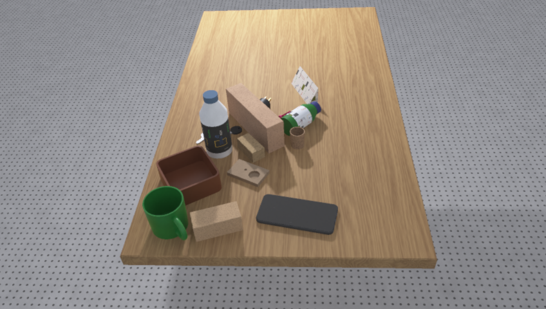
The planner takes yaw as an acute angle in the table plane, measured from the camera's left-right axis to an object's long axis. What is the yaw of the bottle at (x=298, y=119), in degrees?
44°
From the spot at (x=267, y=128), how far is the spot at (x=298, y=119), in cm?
10cm
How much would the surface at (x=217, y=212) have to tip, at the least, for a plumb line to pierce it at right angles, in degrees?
0°
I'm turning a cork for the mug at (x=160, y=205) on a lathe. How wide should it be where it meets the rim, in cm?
7cm
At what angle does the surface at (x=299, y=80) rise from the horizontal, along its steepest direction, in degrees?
60°
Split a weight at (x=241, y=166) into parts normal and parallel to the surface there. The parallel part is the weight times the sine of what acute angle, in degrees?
1°
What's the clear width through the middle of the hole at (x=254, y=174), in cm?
2cm
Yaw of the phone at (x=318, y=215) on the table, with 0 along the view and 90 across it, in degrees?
73°
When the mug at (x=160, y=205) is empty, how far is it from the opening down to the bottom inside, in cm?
7cm
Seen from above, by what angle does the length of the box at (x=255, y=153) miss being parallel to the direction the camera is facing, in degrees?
32°
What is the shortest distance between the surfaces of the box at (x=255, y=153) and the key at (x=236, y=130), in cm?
4cm
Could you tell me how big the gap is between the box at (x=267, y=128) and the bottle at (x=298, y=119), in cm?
2cm
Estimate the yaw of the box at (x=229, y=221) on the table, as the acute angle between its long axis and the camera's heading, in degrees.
77°
